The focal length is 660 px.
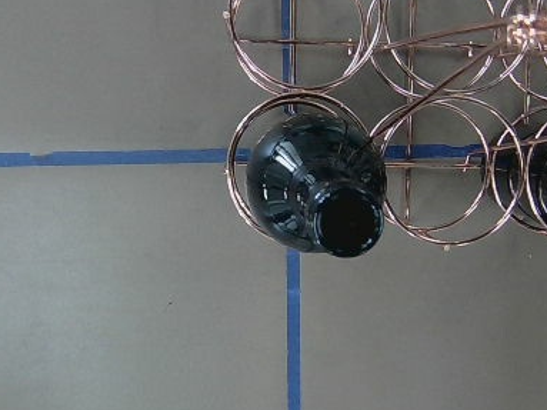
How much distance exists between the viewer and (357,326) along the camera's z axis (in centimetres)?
50.1

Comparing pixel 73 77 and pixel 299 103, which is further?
pixel 73 77

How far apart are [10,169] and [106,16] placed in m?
0.13

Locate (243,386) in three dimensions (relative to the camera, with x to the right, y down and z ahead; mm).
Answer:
(-23, 138, 502)

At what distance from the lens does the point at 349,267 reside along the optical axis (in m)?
0.50

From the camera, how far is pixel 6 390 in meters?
0.50

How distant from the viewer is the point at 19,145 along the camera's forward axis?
18.97 inches

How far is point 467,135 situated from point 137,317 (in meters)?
0.28

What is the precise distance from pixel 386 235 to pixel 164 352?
0.19m

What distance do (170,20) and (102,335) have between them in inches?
9.27

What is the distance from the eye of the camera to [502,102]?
489 millimetres

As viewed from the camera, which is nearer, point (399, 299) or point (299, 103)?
point (299, 103)

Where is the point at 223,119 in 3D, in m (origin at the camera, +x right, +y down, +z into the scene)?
(-0.036, -0.062, 0.485)

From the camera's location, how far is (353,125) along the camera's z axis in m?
0.34

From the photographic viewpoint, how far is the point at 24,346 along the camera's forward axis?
1.623ft

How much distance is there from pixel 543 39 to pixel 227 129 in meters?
0.33

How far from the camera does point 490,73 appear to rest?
487 millimetres

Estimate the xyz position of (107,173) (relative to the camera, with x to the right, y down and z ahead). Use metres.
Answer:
(-0.120, -0.023, 0.486)

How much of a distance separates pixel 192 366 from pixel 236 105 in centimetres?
19.8

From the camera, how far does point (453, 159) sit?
492 mm

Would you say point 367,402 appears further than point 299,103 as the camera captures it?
Yes
